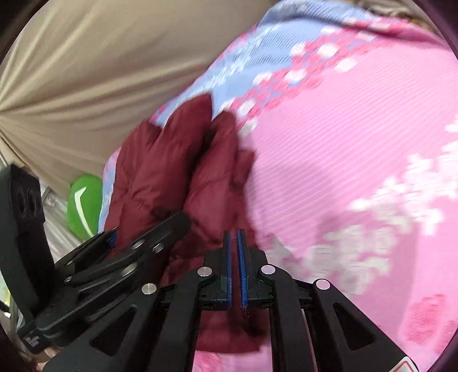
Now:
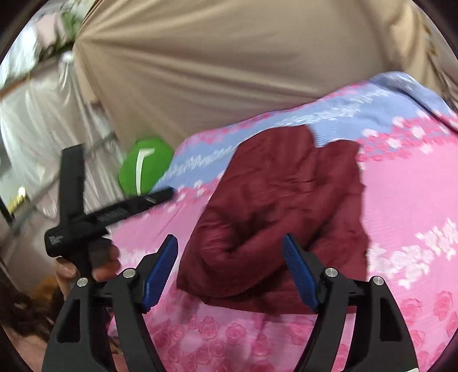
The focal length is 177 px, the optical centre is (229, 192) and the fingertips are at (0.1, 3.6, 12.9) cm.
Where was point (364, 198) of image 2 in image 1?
[255, 169]
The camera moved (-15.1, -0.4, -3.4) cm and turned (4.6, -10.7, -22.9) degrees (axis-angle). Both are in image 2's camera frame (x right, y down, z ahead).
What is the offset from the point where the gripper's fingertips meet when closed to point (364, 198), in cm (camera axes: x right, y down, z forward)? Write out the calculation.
Same point in image 1: (255, 169)
Lens distortion: too large to triangulate
Estimated depth ≈ 24.4 cm
Right of the camera ≈ 23.5 cm
Down from the camera ≈ 0.9 cm
Offset = (right, down, depth) - fingertips = (23.5, 0.9, 24.4) - (0.1, 3.6, 12.9) = (23.4, -2.7, 11.5) cm
Between the fingers? no
